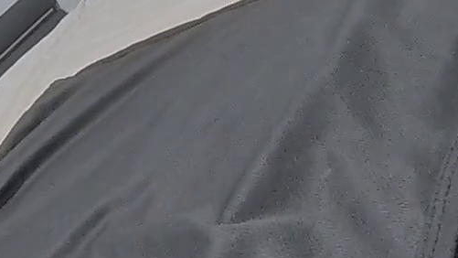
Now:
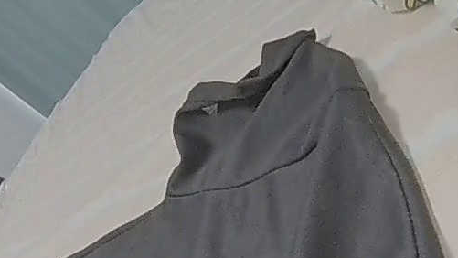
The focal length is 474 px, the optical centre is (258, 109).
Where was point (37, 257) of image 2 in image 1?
[133, 37]
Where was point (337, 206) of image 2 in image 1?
out of view
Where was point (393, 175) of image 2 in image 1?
out of view
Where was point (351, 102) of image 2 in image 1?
out of view
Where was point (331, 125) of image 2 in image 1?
out of view
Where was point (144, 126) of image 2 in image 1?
out of view
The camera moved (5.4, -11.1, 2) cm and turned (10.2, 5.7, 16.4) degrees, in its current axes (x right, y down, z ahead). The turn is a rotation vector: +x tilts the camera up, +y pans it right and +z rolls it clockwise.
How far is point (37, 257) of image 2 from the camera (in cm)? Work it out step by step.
In image 1: (133, 37)
Lens distortion: too large to triangulate
Estimated depth ~ 51.8 cm
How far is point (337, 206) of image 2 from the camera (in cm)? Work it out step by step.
In image 1: out of view, so can't triangulate
Estimated depth ~ 20.4 cm
